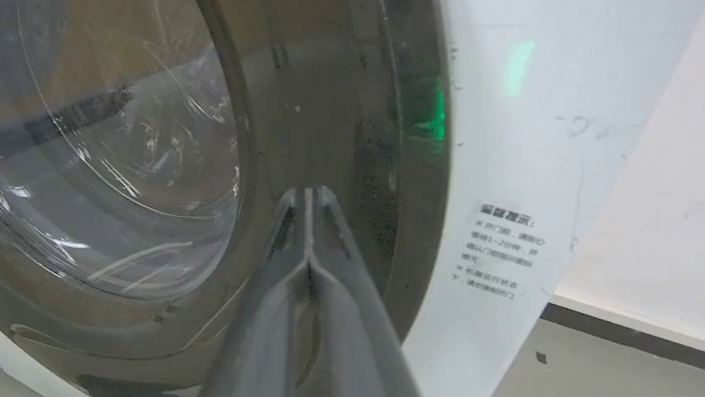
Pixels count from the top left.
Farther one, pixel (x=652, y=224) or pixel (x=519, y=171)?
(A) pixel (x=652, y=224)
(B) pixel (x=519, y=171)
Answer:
(A) pixel (x=652, y=224)
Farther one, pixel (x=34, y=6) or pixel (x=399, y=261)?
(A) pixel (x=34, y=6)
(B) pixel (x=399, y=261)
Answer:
(A) pixel (x=34, y=6)
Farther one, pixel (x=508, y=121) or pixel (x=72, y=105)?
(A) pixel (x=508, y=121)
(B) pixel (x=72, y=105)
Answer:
(B) pixel (x=72, y=105)
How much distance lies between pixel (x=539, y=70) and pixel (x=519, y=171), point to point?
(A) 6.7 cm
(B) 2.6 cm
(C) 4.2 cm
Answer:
(C) 4.2 cm
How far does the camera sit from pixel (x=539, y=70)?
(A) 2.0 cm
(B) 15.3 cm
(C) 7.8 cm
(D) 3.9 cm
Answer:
(B) 15.3 cm
